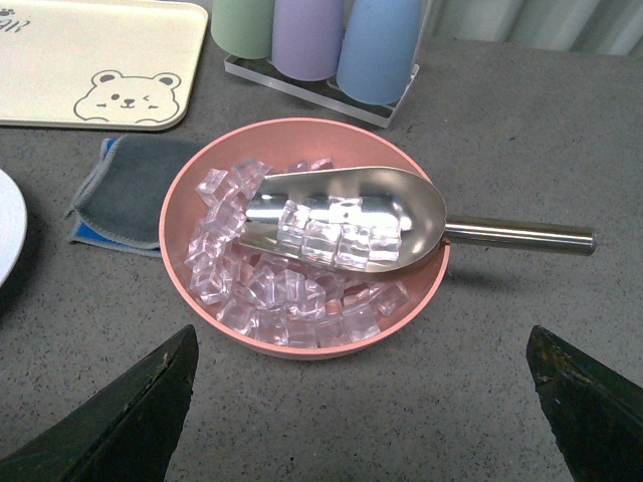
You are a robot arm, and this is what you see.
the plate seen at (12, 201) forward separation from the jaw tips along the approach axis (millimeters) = 231
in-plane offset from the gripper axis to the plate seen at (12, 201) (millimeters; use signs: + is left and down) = [270, 65]
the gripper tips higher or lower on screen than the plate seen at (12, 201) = lower
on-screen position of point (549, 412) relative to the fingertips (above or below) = below
